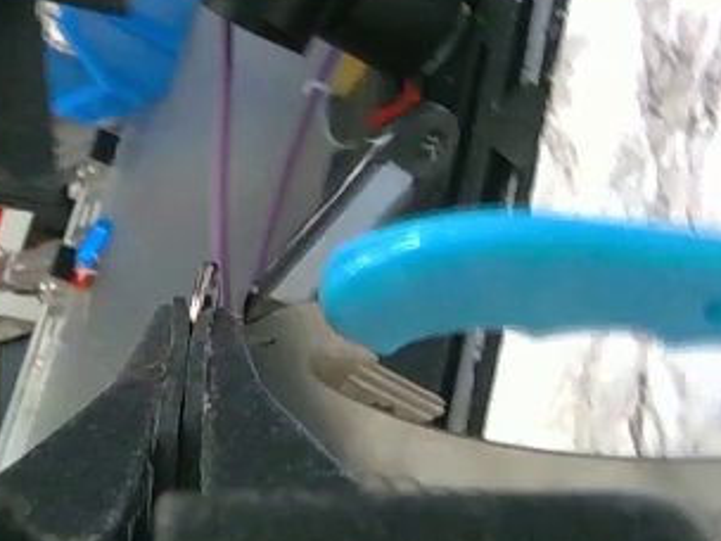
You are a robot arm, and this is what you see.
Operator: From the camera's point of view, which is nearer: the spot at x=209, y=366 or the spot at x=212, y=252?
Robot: the spot at x=209, y=366
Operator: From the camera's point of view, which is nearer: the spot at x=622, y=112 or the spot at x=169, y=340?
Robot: the spot at x=169, y=340
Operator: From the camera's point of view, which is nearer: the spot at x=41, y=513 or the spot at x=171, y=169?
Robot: the spot at x=41, y=513
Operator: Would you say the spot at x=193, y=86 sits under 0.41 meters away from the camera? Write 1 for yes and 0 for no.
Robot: 0
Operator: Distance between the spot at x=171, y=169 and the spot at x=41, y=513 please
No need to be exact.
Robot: about 0.67 meters
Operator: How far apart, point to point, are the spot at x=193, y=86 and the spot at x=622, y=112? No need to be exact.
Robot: about 0.45 meters
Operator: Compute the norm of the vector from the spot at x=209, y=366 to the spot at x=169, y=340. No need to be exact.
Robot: about 0.01 meters
